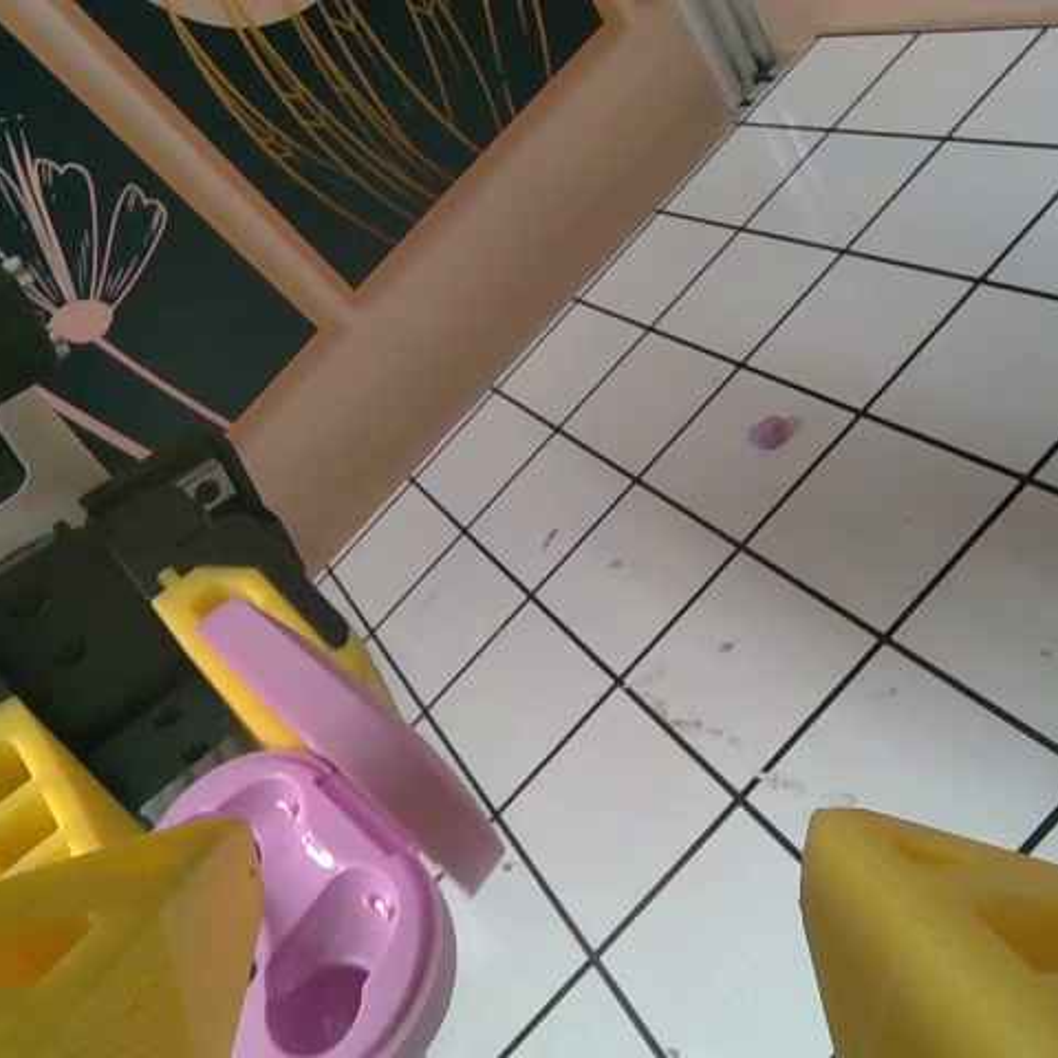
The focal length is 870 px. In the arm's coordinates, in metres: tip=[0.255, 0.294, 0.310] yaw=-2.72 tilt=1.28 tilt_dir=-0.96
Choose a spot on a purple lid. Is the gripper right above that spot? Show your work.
Purple lid: pixel (322, 704)
Going straight down, the gripper lands: below the picture
Error right in the picture ≈ -0.038 m
Error up in the picture ≈ 0.035 m
Picture right, in the arm's axes = (cos(yaw), sin(yaw)) = (cos(-2.72), sin(-2.72)) = (-0.912, -0.409)
Picture up, in the arm's axes = (-sin(yaw), cos(yaw)) = (0.409, -0.912)
Move = error right * picture right + error up * picture up = -0.038 * (-0.912, -0.409) + 0.035 * (0.409, -0.912) = (0.049, -0.016) m
New position = tip + move = (0.255, 0.294) + (0.049, -0.016) = (0.304, 0.278) m
Distance to move = sqrt(0.049^2 + (-0.016)^2) = 0.052 m
Lined up (within 0.02 m)? 0.052 >= 0.02, so no
